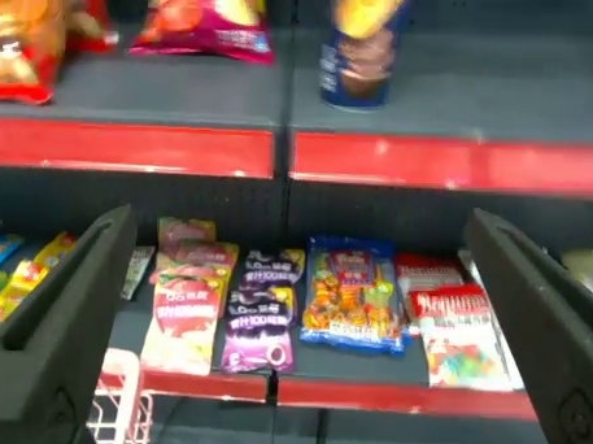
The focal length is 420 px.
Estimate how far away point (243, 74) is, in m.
0.449
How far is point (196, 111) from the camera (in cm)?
37.5
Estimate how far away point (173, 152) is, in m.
0.367
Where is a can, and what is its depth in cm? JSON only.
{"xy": [369, 21], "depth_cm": 33.4}
